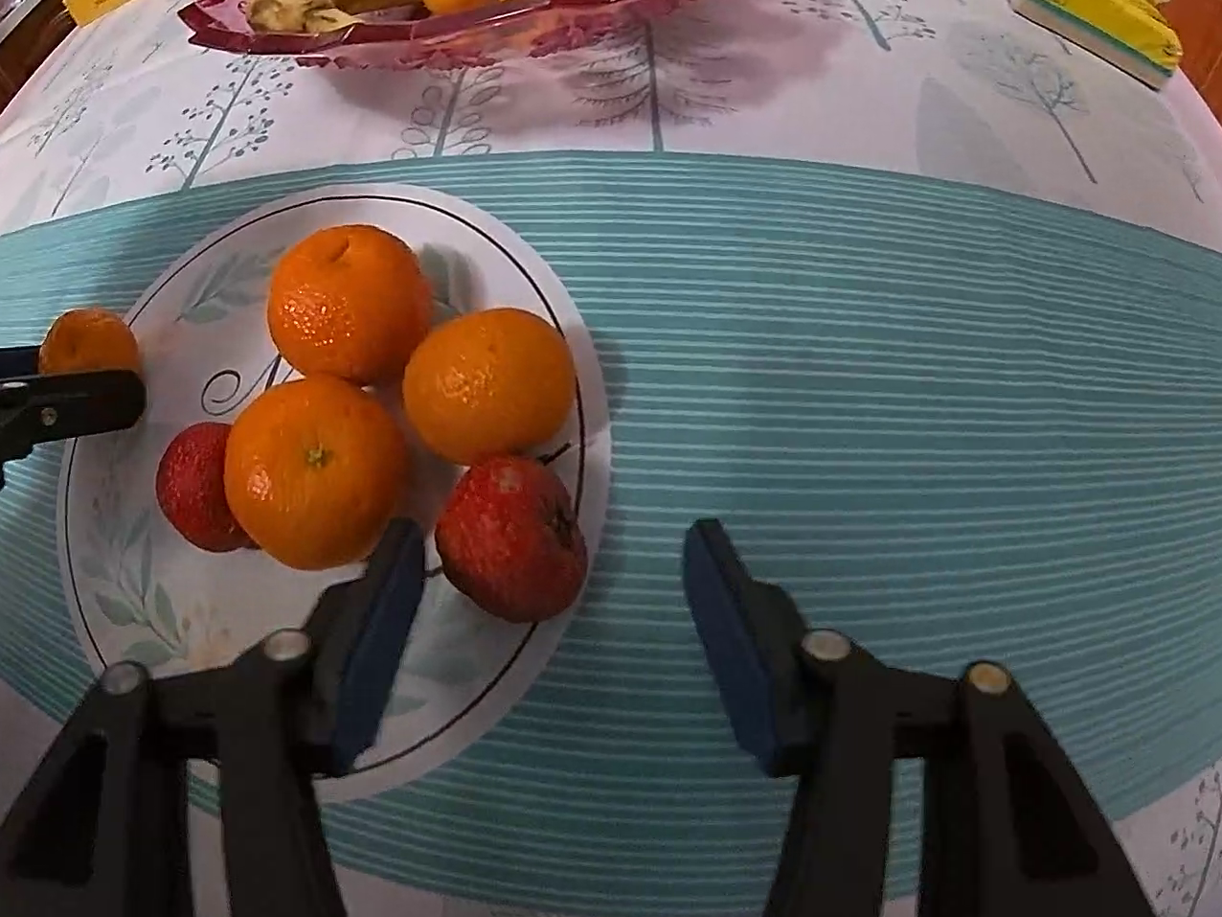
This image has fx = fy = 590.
The red strawberry near x=506, y=533 is roughly 2.9 cm across.
Comparing the red strawberry near x=506, y=533 and the plate near x=170, y=607, the more distant object is the plate.
